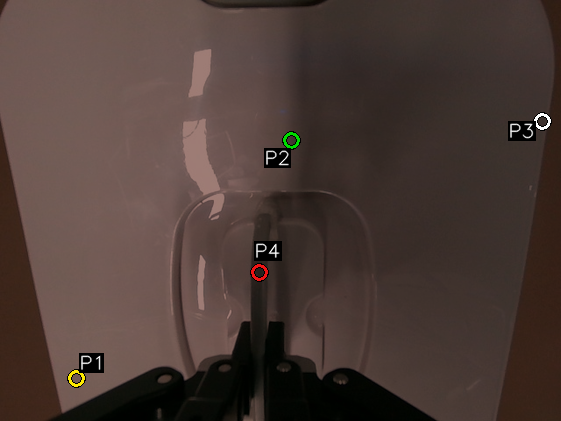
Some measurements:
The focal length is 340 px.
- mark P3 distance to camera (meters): 0.181
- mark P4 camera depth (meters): 0.163
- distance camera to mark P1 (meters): 0.234
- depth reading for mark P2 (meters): 0.184
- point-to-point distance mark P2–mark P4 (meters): 0.072
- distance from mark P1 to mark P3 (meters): 0.331
